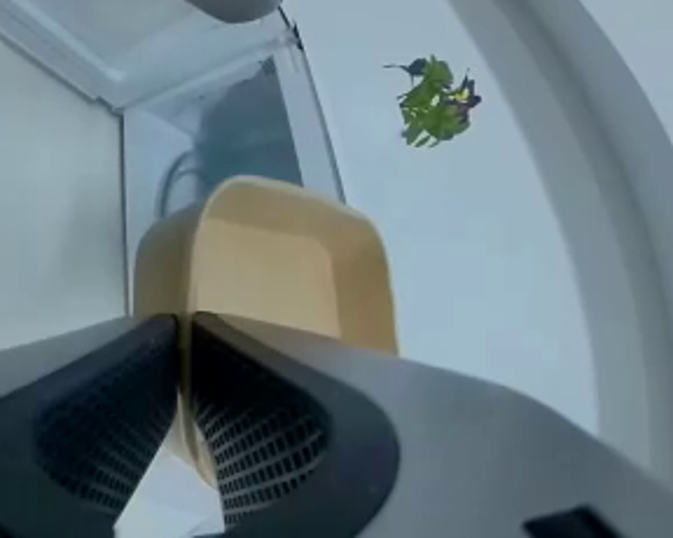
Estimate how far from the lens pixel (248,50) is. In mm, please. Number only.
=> 302
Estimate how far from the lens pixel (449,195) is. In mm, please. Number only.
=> 692
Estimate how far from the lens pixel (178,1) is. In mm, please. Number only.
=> 227
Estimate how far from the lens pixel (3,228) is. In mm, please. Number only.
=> 207
